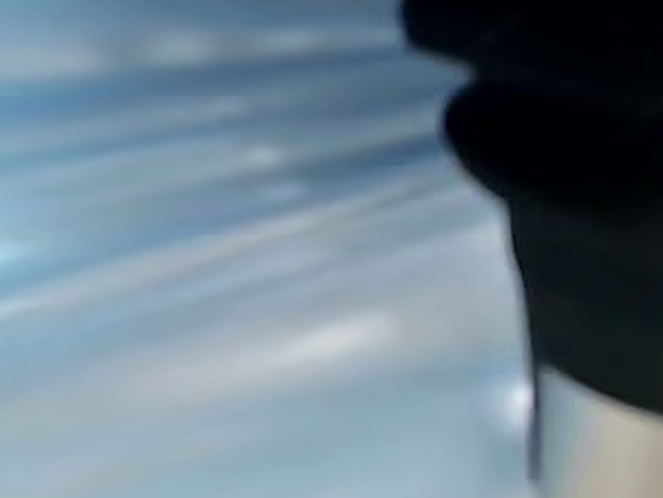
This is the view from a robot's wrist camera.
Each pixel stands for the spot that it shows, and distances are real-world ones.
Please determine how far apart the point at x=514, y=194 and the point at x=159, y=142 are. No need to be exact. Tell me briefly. Roughly 8cm in a straight line.
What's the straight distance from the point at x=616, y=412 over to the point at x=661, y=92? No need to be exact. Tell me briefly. About 4cm.
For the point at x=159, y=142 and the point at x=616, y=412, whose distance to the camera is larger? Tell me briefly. The farther one is the point at x=159, y=142.
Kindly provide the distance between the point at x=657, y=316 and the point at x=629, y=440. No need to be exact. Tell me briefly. They're about 2cm apart.
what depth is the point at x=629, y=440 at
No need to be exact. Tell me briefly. Maybe 9cm.
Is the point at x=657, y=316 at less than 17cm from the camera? yes
